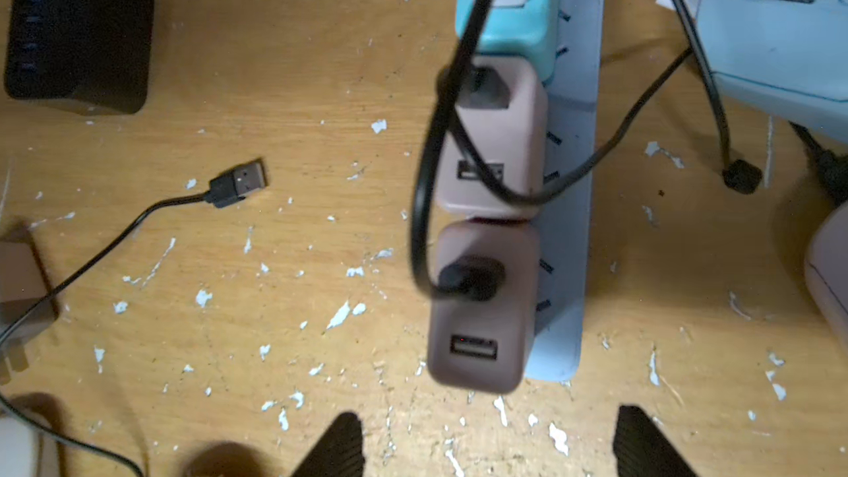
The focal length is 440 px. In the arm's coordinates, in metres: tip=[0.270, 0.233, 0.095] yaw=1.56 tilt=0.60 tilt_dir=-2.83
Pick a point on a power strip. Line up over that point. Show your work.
Power strip: at (563, 337)
Spot straight below the gripper: (495, 402)
Offset right in the picture ≈ 0.016 m
Offset up in the picture ≈ 0.006 m
Picture right, in the arm's axes = (cos(yaw), sin(yaw)) = (cos(1.56), sin(1.56)) = (0.011, 1.000)
Picture up, in the arm's axes = (-sin(yaw), cos(yaw)) = (-1.000, 0.011)
Move = offset right × picture right + offset up × picture up = 0.016 × (0.011, 1.000) + 0.006 × (-1.000, 0.011) = (-0.006, 0.016) m
Target = tip + move = (0.270, 0.233) + (-0.006, 0.016) = (0.264, 0.249) m
Distance to move = √((-0.006)² + 0.016²) = 0.017 m
Lined up before the move (within 0.02 m)? 0.017 < 0.02, so yes
